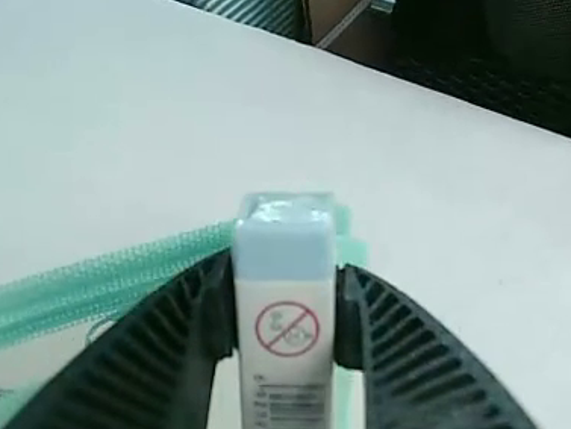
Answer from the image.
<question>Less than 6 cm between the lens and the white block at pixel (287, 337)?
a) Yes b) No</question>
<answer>b</answer>
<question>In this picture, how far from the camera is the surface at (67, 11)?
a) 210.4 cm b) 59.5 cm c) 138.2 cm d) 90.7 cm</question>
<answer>b</answer>
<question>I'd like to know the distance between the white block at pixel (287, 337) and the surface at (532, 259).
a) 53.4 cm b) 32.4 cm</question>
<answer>b</answer>
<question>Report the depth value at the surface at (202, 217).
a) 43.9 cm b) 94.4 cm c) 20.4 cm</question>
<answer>a</answer>
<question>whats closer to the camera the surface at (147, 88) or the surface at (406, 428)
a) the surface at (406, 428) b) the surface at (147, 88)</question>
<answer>a</answer>
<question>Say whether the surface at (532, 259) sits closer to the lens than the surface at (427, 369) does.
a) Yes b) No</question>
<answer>b</answer>
